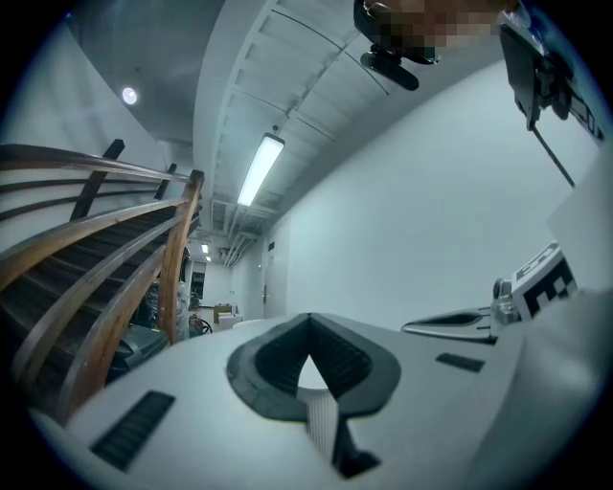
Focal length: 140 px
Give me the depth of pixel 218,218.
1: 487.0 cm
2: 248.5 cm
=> 2: 248.5 cm
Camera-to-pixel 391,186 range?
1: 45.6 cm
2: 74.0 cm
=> 2: 74.0 cm
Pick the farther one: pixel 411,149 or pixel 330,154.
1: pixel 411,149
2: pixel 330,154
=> 2: pixel 330,154
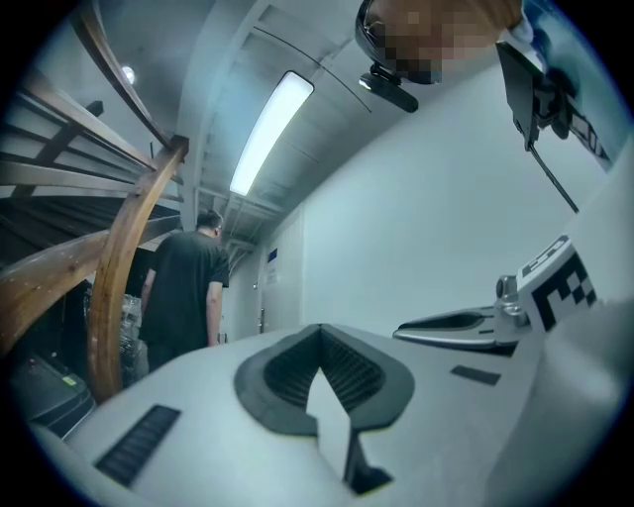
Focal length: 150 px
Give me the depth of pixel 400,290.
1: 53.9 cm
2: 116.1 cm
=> 1: 53.9 cm
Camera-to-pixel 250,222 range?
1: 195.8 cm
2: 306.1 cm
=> 1: 195.8 cm
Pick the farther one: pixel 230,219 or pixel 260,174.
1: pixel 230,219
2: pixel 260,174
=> 1: pixel 230,219
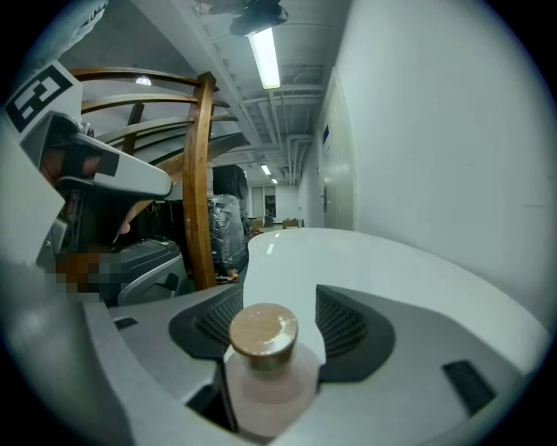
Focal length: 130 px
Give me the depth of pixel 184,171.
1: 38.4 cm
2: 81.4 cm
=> 2: 81.4 cm
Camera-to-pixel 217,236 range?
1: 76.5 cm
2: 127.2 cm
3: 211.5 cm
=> 2: 127.2 cm
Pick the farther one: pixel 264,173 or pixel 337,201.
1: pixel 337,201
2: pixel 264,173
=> 2: pixel 264,173
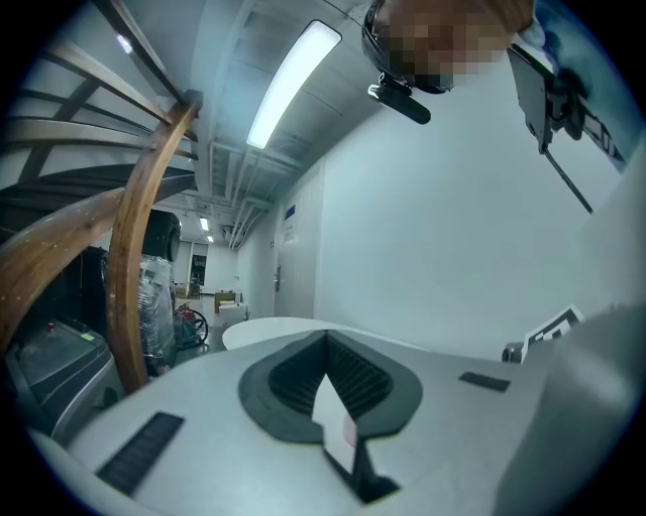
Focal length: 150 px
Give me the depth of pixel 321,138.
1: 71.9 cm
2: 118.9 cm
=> 2: 118.9 cm
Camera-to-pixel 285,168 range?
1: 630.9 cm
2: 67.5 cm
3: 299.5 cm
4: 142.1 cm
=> 4: 142.1 cm
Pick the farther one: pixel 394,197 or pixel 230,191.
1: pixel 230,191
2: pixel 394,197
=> 1: pixel 230,191
